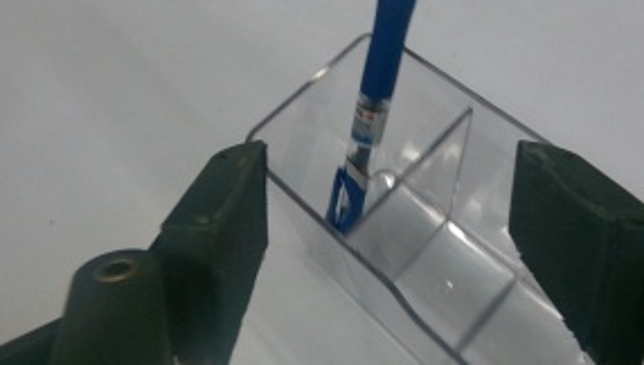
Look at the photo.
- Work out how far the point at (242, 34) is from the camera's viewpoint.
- Depth: 30.1 centimetres.
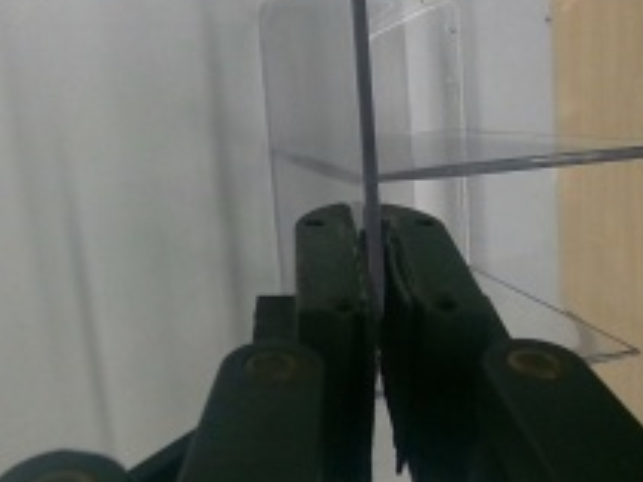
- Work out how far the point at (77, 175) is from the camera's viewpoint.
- Depth: 16.1 centimetres.
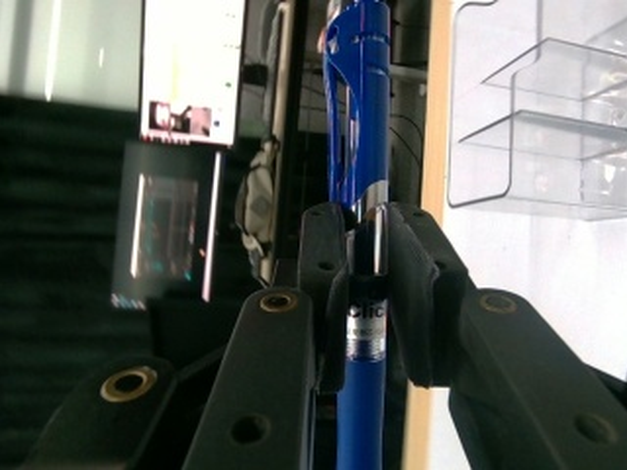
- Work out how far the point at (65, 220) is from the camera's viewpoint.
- Depth: 200.3 centimetres.
